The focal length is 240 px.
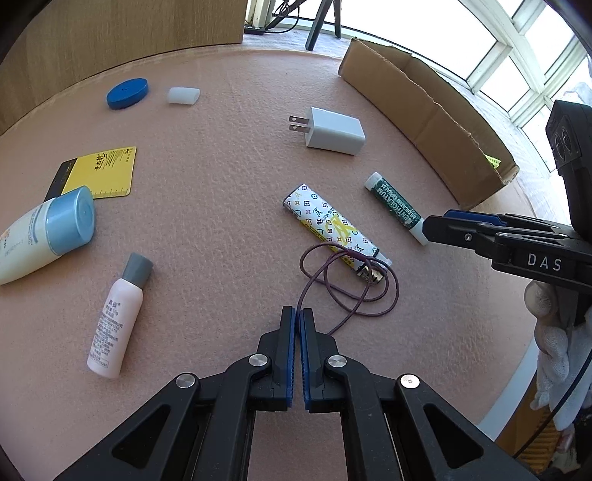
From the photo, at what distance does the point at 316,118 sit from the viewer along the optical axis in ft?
0.592

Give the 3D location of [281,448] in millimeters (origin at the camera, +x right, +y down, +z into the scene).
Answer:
(-9, 121, 97)

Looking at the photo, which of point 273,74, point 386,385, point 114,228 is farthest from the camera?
point 273,74

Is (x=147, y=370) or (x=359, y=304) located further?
(x=359, y=304)

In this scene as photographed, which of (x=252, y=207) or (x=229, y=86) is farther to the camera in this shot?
(x=229, y=86)

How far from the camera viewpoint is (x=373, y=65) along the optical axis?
223 millimetres

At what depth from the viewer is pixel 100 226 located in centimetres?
12.5

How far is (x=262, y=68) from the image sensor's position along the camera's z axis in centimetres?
24.7

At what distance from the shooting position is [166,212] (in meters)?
0.142

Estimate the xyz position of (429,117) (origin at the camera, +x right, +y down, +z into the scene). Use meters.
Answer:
(0.145, -0.137, 0.203)

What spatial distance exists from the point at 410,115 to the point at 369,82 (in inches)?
2.87

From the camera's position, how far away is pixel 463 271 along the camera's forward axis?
0.608ft

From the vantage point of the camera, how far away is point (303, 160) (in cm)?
18.8

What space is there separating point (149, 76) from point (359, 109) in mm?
277

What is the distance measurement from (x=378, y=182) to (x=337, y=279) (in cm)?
8.8

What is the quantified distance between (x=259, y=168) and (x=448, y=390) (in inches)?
9.26

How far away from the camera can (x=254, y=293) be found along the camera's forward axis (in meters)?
0.135

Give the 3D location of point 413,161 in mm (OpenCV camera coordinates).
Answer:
(131, -90, 231)

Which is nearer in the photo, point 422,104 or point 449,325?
point 449,325

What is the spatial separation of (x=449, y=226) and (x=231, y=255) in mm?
146

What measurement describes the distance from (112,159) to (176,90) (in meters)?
0.095

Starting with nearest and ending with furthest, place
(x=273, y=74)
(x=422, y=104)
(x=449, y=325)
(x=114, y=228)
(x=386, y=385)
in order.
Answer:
(x=386, y=385) < (x=114, y=228) < (x=449, y=325) < (x=422, y=104) < (x=273, y=74)

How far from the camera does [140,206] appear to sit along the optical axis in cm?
13.9
